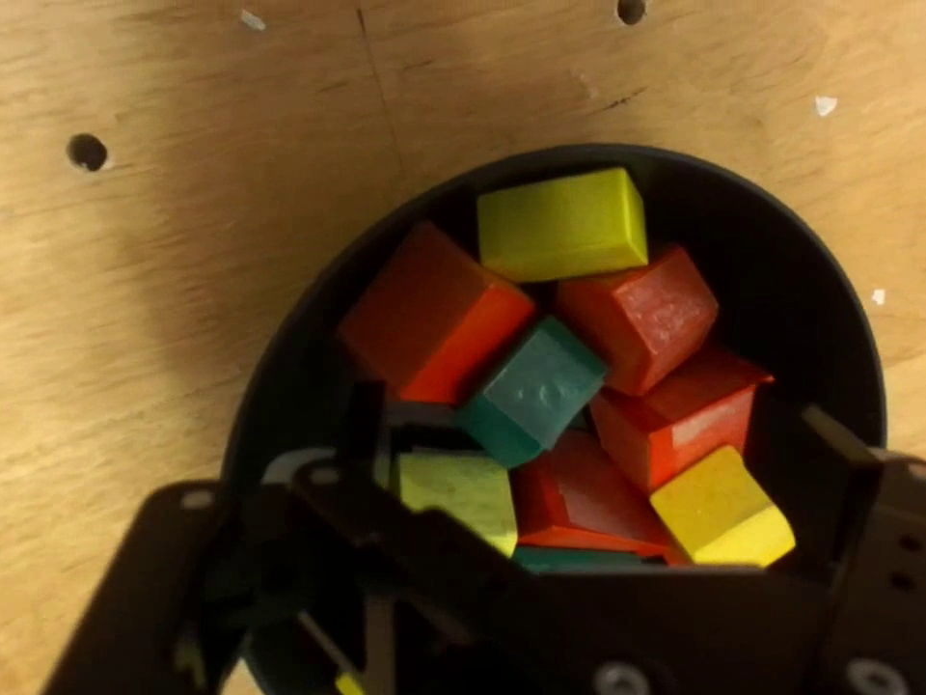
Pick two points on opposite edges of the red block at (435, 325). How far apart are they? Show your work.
Physical size ≈ 3.7 cm
Opposite edges: (375, 279), (488, 366)
Apparent size = √((488 − 375)² + (366 − 279)²) = 143 px
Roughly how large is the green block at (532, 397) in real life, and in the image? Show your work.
Physical size ≈ 3.8 cm
Opposite edges: (486, 450), (581, 343)
Apparent size = √((581 − 486)² + (450 − 343)²) = 143 px
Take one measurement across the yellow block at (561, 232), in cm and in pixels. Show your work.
Physical size ≈ 2.4 cm
Opposite edges: (553, 180), (568, 276)
Apparent size = √((568 − 553)² + (276 − 180)²) = 97 px
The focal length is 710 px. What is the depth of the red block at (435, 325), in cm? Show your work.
Depth = focal length × physical size / apparent size = 710 × 3.7 / 143 = 18.4 cm
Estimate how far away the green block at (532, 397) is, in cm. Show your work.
Depth = focal length × physical size / apparent size = 710 × 3.8 / 143 = 18.9 cm
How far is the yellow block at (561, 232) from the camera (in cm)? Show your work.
Depth = focal length × physical size / apparent size = 710 × 2.4 / 97 = 17.6 cm
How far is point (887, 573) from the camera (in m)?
0.086
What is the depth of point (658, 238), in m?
0.192
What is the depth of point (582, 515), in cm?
19.5
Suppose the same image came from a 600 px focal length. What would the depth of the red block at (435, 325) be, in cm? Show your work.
Depth = focal length × physical size / apparent size = 600 × 3.7 / 143 = 15.5 cm
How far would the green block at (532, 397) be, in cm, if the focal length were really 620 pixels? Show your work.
Depth = focal length × physical size / apparent size = 620 × 3.8 / 143 = 16.5 cm
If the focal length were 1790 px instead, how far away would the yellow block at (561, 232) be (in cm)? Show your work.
Depth = focal length × physical size / apparent size = 1790 × 2.4 / 97 = 44.3 cm
